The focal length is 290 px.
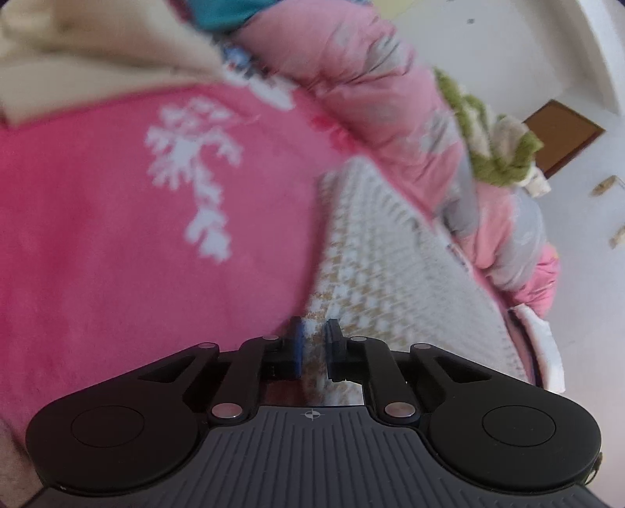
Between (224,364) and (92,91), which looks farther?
(92,91)

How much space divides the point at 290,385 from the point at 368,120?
472mm

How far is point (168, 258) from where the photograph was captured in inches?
4.84

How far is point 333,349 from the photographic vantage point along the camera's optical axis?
10.1cm

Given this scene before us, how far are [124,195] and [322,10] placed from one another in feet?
1.422

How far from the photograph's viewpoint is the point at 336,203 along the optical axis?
0.228 metres

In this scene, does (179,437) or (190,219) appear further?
(190,219)

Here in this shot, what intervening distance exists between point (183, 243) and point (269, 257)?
5.7cm

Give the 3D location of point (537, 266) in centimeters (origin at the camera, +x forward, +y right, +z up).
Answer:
(75.9, 74.1, -3.1)

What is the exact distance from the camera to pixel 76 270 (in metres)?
0.087

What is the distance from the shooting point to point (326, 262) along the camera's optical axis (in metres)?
0.182

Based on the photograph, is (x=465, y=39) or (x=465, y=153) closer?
(x=465, y=153)

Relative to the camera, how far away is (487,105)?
555 millimetres

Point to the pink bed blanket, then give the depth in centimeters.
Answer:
(98, 242), 9.9 centimeters

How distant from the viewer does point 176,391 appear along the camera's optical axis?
0.212 ft

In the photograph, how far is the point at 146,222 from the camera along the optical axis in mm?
123

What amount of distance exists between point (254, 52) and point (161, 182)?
0.353 metres

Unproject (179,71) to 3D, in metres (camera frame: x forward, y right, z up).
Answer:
(0.192, -0.113, 0.156)
